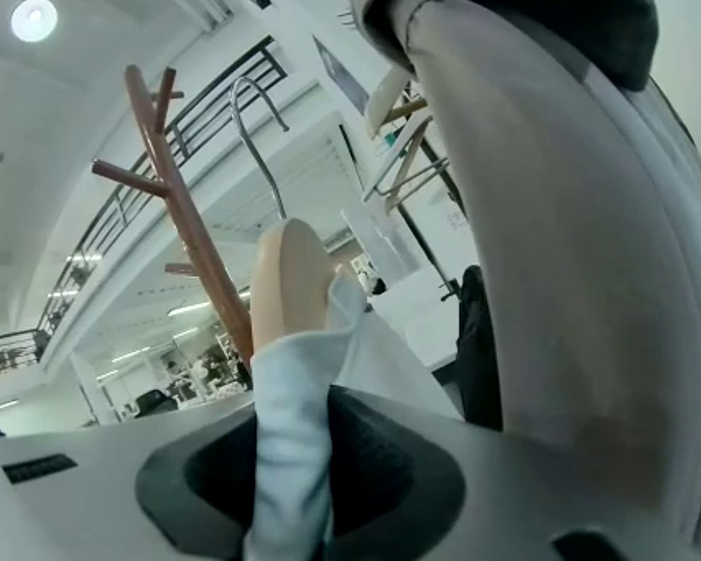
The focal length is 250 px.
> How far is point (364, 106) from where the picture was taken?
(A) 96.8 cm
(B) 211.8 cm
A
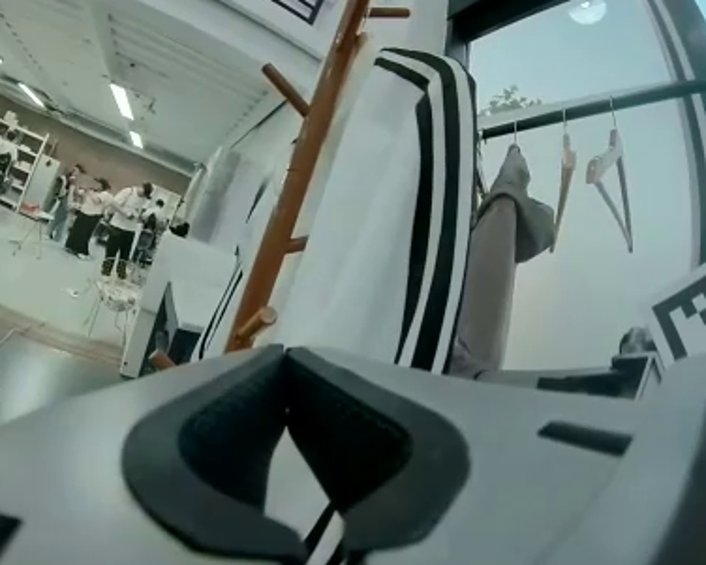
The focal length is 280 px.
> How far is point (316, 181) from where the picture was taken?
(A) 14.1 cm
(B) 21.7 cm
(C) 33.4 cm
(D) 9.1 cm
C
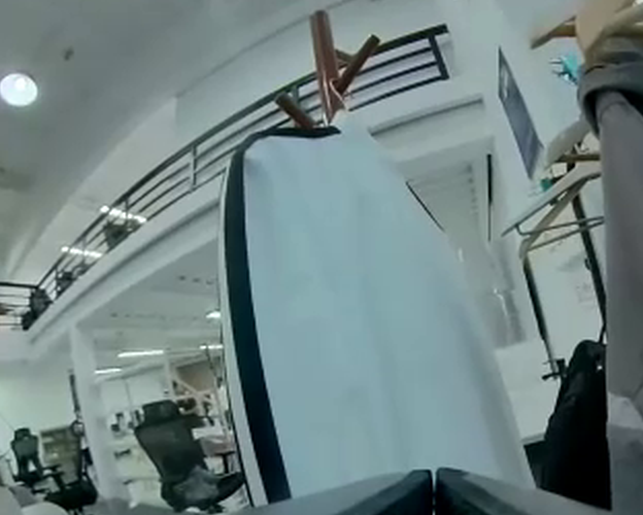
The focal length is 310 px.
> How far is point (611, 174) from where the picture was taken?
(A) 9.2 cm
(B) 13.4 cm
B
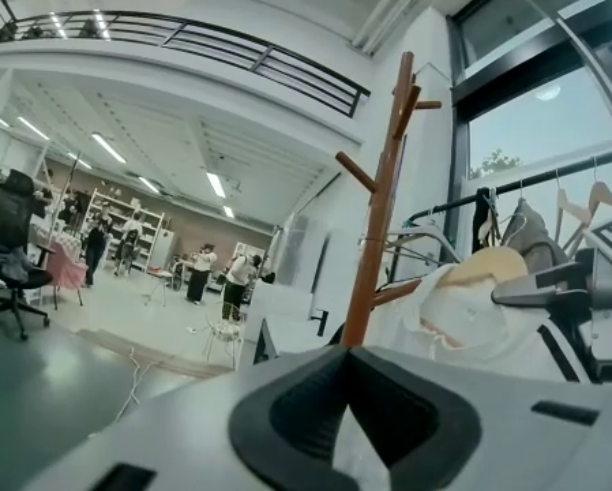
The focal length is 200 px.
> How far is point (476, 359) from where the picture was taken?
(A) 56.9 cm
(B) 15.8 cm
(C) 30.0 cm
B
